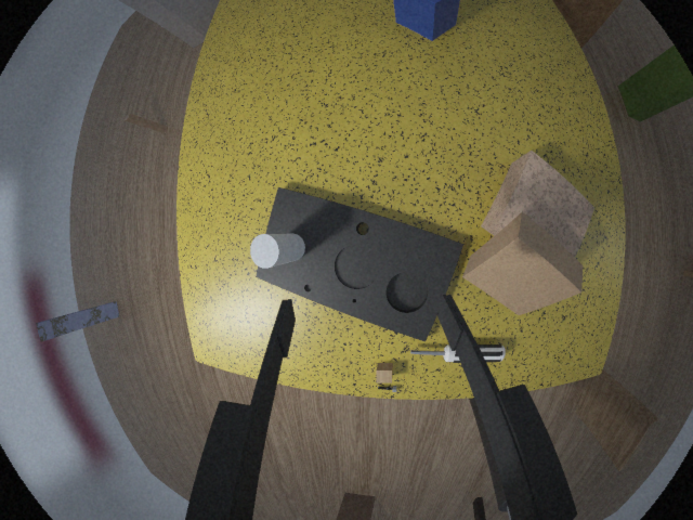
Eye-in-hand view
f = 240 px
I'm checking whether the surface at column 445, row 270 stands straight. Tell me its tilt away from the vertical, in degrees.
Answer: 90 deg
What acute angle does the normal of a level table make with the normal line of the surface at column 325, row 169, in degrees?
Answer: 0 deg
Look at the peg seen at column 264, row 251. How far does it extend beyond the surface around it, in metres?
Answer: 0.062 m
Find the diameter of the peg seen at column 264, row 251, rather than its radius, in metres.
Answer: 0.032 m
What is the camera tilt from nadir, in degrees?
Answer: 15 deg
